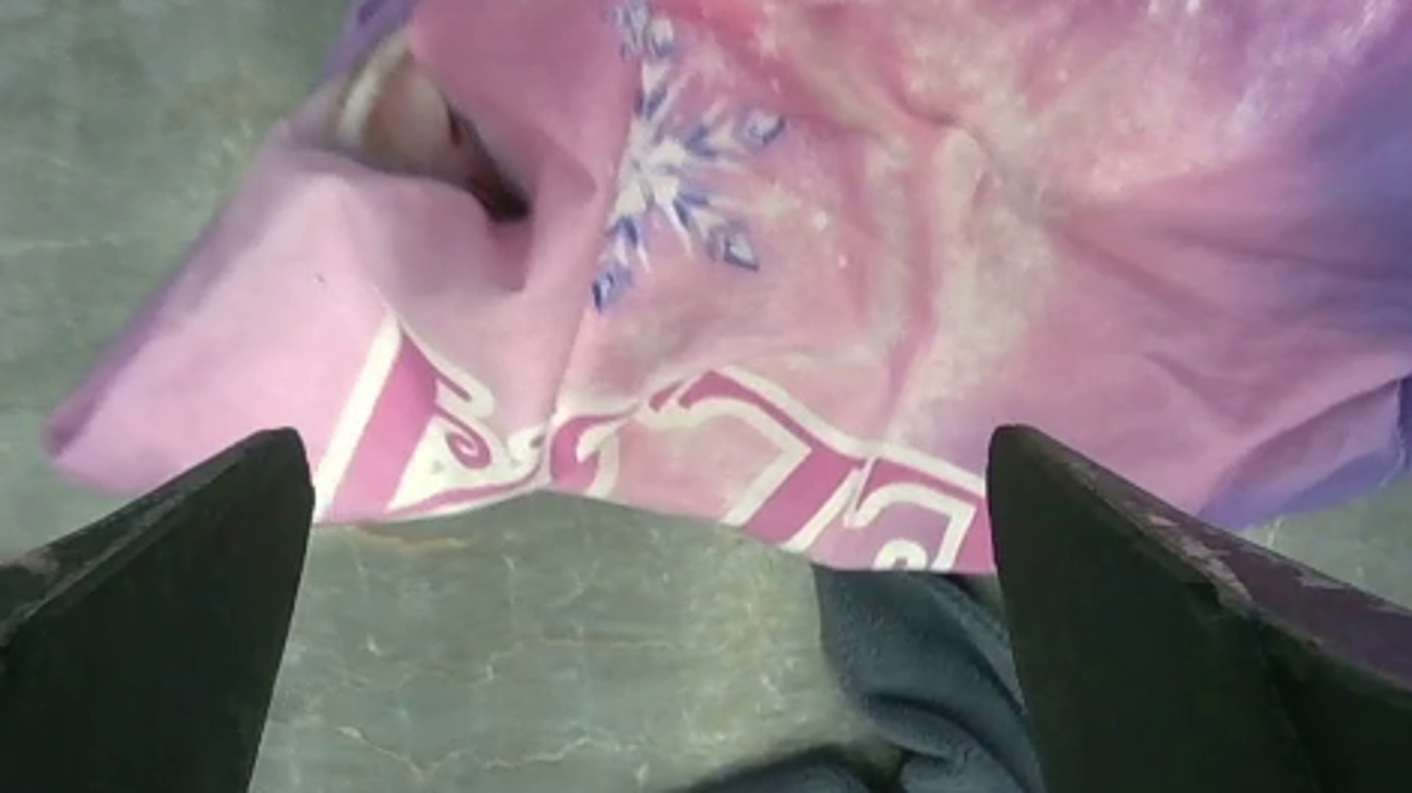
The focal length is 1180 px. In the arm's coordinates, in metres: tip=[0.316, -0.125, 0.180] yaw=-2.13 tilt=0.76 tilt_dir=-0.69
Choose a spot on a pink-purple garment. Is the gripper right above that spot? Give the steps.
Pink-purple garment: at (1140, 103)
Going straight down, the gripper lands at: (581, 324)
Error right in the picture ≈ 0.135 m
Error up in the picture ≈ 0.049 m
Picture right, in the arm's axes = (cos(yaw), sin(yaw)) = (cos(-2.13), sin(-2.13)) = (-0.531, -0.848)
Picture up, in the arm's axes = (-sin(yaw), cos(yaw)) = (0.848, -0.531)
Move = error right · picture right + error up · picture up = 0.135 · (-0.531, -0.848) + 0.049 · (0.848, -0.531) = (-0.030, -0.140) m
Goal = tip + move = (0.316, -0.125) + (-0.030, -0.140) = (0.286, -0.265) m
Length of the move = √((-0.030)² + (-0.140)²) = 0.143 m
Lined up (within 0.02 m)? 0.143 ≥ 0.02, so no
